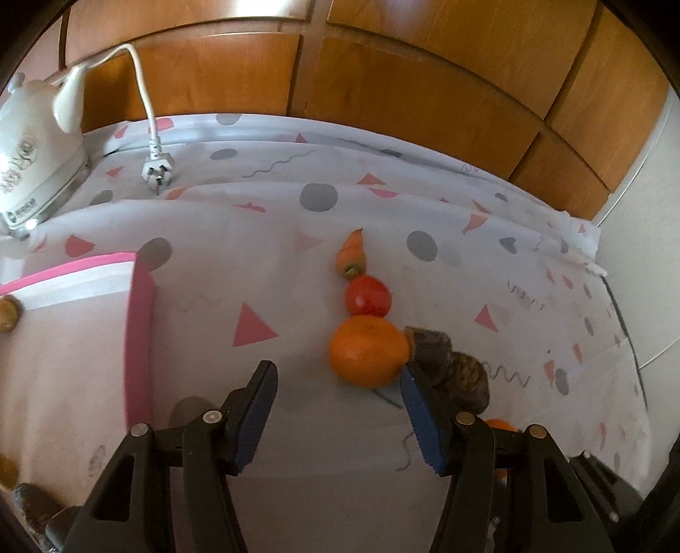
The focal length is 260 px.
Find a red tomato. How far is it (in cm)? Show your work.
Location: (368, 295)
Opposite edges: (344, 294), (391, 296)
Size in pixels = √((391 - 344)² + (296 - 294)²) = 47 px
Actual size ≈ 2.9 cm
Distance from the camera = focal length · actual size / size in pixels = 260 · 2.9 / 47 = 16.0 cm
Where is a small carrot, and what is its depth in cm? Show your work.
Location: (352, 257)
Opposite edges: (336, 257), (365, 252)
Size in pixels = √((365 - 336)² + (257 - 252)²) = 29 px
Actual size ≈ 2.1 cm
Distance from the camera = focal length · actual size / size in pixels = 260 · 2.1 / 29 = 18.8 cm
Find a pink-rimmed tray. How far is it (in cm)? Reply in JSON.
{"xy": [140, 323], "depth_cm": 10.6}
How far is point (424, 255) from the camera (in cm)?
21.7
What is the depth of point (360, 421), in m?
0.128
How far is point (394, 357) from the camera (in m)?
0.122
